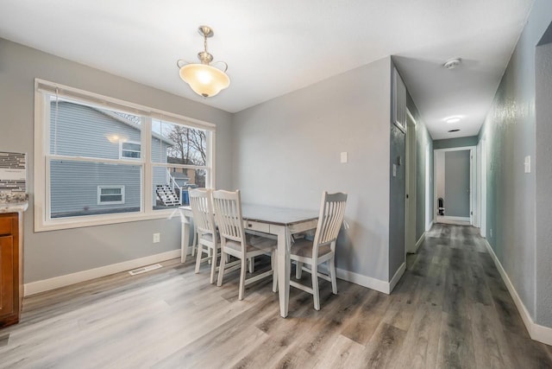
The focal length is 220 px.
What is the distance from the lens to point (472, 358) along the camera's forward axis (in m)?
1.34

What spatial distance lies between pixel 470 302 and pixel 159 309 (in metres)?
2.71

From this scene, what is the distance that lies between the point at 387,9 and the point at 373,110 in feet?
2.82

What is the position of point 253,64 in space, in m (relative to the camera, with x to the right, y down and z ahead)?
(-0.24, -1.27, 2.35)

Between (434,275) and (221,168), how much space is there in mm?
3280

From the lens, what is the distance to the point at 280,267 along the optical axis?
5.83ft

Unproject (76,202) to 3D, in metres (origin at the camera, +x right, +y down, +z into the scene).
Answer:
(-2.16, 0.20, 2.38)

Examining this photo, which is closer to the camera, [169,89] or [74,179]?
[74,179]

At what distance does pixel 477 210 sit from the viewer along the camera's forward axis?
5.20 metres

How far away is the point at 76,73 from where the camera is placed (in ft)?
7.52

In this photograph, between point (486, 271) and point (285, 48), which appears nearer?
point (285, 48)

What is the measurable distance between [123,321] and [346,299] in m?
1.84

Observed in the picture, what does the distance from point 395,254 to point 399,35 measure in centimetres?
206

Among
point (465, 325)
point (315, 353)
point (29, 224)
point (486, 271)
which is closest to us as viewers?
point (315, 353)

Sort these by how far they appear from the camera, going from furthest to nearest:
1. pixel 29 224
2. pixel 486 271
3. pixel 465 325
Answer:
pixel 486 271
pixel 29 224
pixel 465 325

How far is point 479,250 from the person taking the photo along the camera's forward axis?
11.8ft

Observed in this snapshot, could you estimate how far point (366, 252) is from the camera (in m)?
2.28

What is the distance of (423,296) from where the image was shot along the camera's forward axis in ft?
6.84

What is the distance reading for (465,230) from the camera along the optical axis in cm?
507

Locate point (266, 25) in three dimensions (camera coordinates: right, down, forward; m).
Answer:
(-0.08, -1.28, 1.78)

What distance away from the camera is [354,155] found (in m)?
2.38

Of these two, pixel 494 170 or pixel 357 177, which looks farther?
pixel 494 170

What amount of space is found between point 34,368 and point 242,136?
10.4 ft
